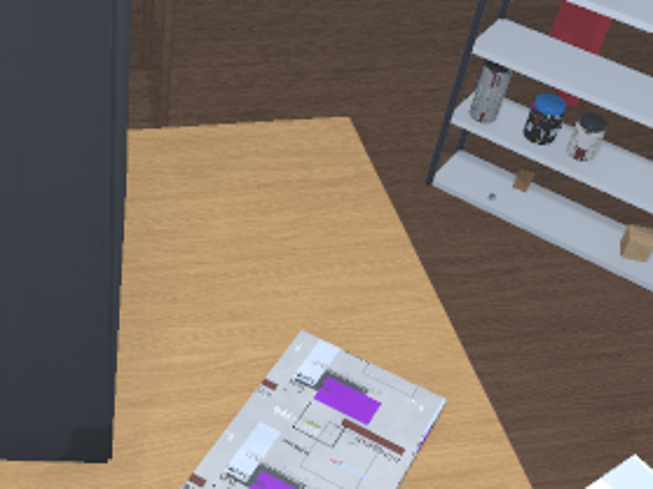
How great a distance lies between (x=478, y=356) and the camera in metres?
2.178

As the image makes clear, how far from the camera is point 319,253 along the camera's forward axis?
1116 millimetres

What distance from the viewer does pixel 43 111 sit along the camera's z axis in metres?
0.616

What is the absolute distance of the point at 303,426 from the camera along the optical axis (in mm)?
926

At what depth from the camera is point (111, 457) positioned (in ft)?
2.860

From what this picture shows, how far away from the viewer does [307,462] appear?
0.898 m

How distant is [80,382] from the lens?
79.3 cm

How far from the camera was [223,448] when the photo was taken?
893mm
